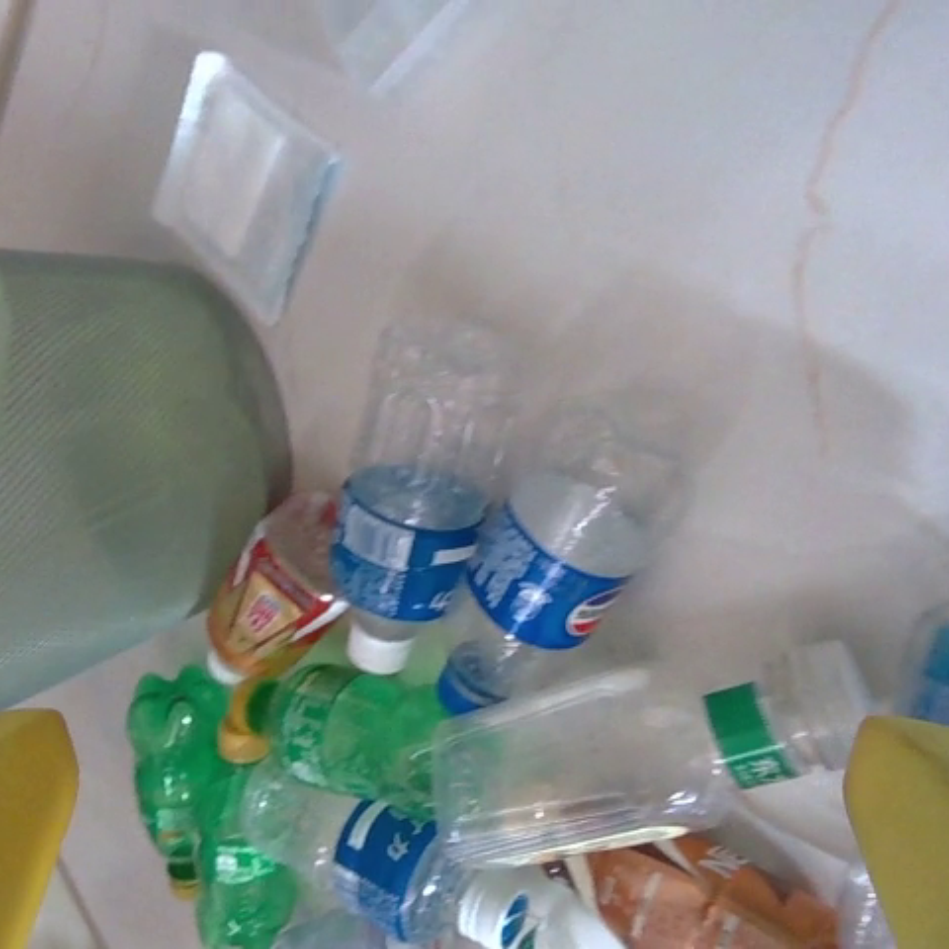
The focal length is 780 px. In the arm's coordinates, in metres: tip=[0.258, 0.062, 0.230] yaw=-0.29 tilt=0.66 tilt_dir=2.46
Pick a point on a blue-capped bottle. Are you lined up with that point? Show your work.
Blue-capped bottle: at (598, 489)
Spot straight below the gripper: (826, 456)
Offset right in the picture ≈ -0.070 m
Offset up in the picture ≈ -0.016 m
Picture right, in the arm's axes = (cos(yaw), sin(yaw)) = (cos(-0.29), sin(-0.29)) = (0.958, -0.286)
Picture up, in the arm's axes = (-sin(yaw), cos(yaw)) = (0.286, 0.958)
Move = offset right * picture right + offset up * picture up = -0.070 * (0.958, -0.286) + (-0.016) * (0.286, 0.958) = (-0.072, 0.005) m
Goal = tip + move = (0.258, 0.062) + (-0.072, 0.005) = (0.186, 0.067) m
Distance to move = sqrt((-0.072)^2 + 0.005^2) = 0.072 m
Lined up (within 0.02 m)? 0.072 >= 0.02, so no
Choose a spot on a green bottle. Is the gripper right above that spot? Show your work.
Green bottle: at (174, 712)
Spot straight below the gripper: (826, 456)
Offset right in the picture ≈ -0.340 m
Offset up in the picture ≈ -0.197 m
Picture right, in the arm's axes = (cos(yaw), sin(yaw)) = (cos(-0.29), sin(-0.29)) = (0.958, -0.286)
Picture up, in the arm's axes = (-sin(yaw), cos(yaw)) = (0.286, 0.958)
Move = offset right * picture right + offset up * picture up = -0.340 * (0.958, -0.286) + (-0.197) * (0.286, 0.958) = (-0.382, -0.091) m
Goal = tip + move = (0.258, 0.062) + (-0.382, -0.091) = (-0.124, -0.029) m
Distance to move = sqrt((-0.382)^2 + (-0.091)^2) = 0.393 m
Lined up (within 0.02 m)? 0.393 >= 0.02, so no
